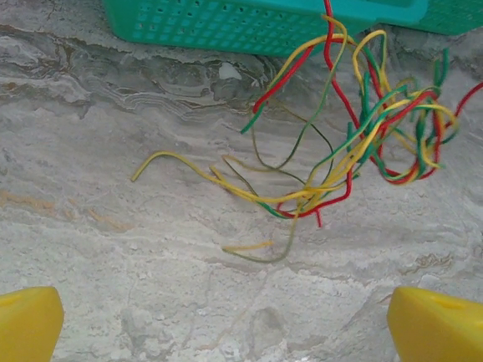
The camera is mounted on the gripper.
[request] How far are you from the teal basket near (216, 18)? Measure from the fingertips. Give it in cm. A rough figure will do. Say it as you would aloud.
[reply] twenty-one centimetres
